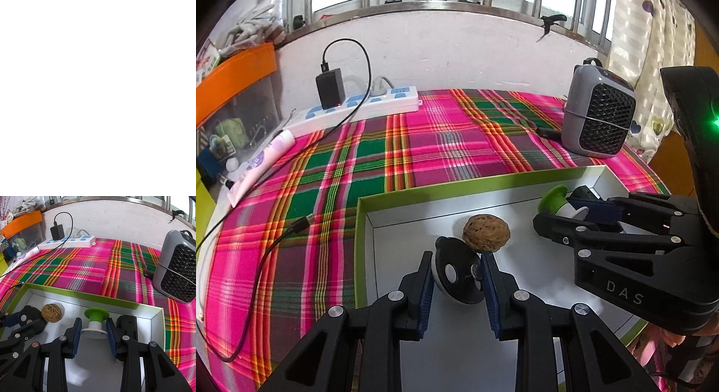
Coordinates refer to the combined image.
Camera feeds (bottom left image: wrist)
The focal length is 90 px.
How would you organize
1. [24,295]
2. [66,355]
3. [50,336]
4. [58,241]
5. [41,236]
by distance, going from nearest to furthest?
[66,355] → [50,336] → [24,295] → [58,241] → [41,236]

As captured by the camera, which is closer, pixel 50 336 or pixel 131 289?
pixel 50 336

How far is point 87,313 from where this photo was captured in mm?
115

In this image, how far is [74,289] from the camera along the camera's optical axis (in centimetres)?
17.3

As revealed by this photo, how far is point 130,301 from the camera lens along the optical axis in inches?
4.39

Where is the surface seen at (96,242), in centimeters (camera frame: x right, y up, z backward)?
(-0.4, 20.8, -33.0)

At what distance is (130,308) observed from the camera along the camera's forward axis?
0.12 meters

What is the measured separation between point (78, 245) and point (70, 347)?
12.34 inches

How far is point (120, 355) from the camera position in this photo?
64 millimetres

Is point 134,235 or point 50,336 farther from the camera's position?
point 134,235

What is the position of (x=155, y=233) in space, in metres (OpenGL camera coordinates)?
(0.265, 0.277, -0.299)

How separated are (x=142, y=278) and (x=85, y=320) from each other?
0.497 feet

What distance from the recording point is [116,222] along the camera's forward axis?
1.054 feet

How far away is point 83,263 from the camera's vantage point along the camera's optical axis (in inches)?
8.86

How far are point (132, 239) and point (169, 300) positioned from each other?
1.132ft

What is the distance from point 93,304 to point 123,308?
0.04 metres

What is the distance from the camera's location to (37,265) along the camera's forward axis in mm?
243
